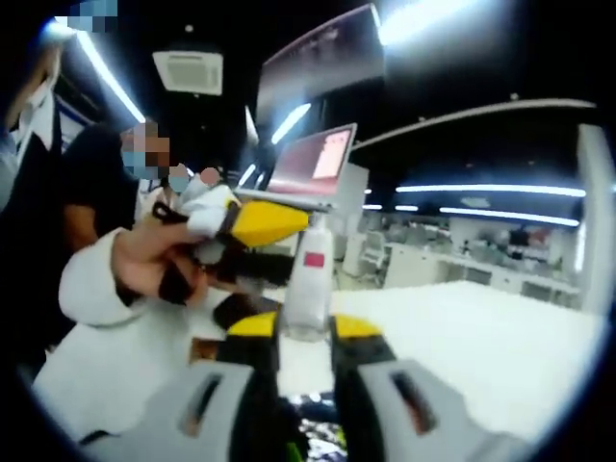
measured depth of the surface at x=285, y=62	61.3 centimeters.
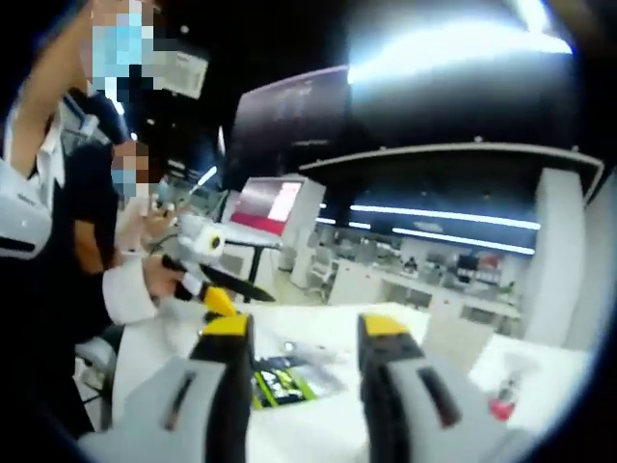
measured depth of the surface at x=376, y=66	126.5 centimeters.
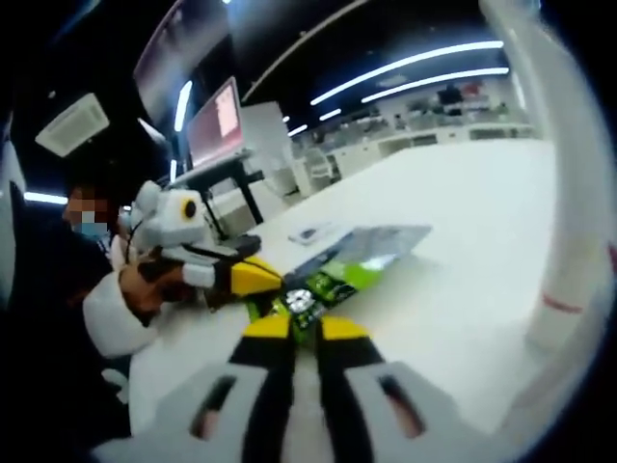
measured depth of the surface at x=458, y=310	9.9 centimeters.
